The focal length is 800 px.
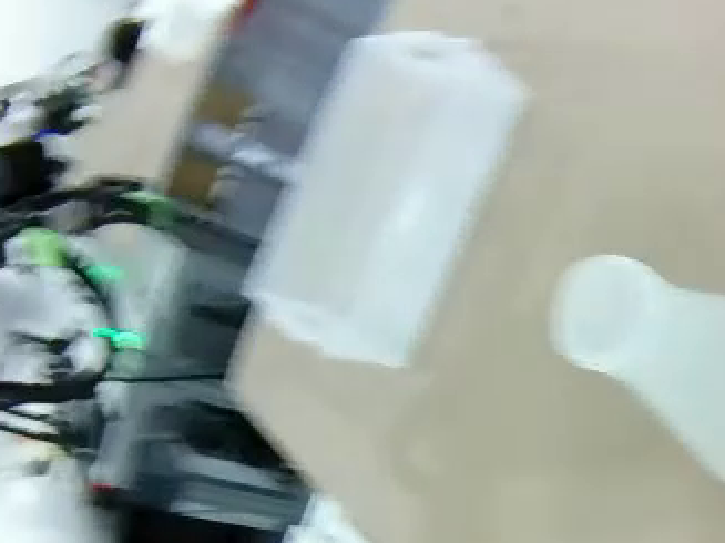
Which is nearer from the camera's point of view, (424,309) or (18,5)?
(424,309)

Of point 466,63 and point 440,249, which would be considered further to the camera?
point 440,249

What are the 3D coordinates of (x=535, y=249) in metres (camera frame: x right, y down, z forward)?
(0.131, -0.018, 0.607)

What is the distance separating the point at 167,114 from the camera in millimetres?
1730

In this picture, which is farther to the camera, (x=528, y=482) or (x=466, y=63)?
(x=466, y=63)

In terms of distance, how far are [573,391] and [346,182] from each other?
381 mm

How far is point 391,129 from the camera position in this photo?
831 mm

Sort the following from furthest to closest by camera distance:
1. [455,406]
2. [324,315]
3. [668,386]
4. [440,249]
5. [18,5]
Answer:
[18,5], [324,315], [440,249], [455,406], [668,386]

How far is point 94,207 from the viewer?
24.18 inches

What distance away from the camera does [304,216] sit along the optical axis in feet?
2.683

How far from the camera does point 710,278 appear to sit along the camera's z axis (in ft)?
1.531

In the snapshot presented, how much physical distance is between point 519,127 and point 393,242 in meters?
0.148

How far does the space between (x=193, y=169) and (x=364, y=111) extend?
2.847 m

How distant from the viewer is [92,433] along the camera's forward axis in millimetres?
1893

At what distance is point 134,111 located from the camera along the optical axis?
1996 mm

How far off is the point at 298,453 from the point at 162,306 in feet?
3.480

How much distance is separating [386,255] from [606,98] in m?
0.216

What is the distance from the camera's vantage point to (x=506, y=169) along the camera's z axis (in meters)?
0.670

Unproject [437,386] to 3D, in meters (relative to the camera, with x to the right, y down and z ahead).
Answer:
(0.061, 0.094, 0.651)

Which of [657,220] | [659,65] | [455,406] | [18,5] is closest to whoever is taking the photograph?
[657,220]

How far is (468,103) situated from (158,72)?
4.782 ft

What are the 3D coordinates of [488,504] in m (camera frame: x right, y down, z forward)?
(0.089, 0.168, 0.559)

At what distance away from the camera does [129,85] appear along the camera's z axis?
2.167 m
